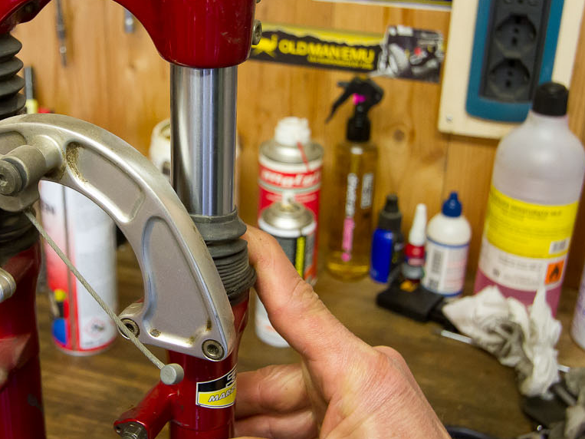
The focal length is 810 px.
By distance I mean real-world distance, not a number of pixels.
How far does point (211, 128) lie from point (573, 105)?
0.65 m

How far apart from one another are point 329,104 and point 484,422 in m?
0.43

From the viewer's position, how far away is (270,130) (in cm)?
109

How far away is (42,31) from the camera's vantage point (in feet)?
3.64

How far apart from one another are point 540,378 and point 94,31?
2.32ft

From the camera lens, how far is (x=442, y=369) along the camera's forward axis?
0.92 meters

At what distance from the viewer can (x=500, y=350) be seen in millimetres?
934

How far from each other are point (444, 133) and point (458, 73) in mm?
83

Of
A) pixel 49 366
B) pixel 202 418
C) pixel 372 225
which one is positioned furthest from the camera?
pixel 372 225

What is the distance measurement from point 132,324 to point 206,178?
94 millimetres

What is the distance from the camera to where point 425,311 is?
39.1 inches

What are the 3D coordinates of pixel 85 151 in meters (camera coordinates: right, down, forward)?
(-0.11, -0.04, 0.43)

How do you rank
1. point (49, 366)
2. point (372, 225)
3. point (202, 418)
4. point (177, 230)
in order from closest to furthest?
1. point (177, 230)
2. point (202, 418)
3. point (49, 366)
4. point (372, 225)

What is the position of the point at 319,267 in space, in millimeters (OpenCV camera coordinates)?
(34, 63, 1101)

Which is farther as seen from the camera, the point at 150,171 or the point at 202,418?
the point at 202,418

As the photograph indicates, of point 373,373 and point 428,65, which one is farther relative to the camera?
point 428,65

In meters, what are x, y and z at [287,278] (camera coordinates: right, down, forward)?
(0.00, 0.04, 0.56)

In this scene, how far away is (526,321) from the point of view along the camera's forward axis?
3.04 feet

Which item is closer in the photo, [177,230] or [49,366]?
[177,230]

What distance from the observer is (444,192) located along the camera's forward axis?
1.06 meters

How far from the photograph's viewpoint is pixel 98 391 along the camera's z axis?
2.79 feet

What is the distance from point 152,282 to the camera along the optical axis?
1.46ft

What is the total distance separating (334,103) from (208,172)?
0.59 m
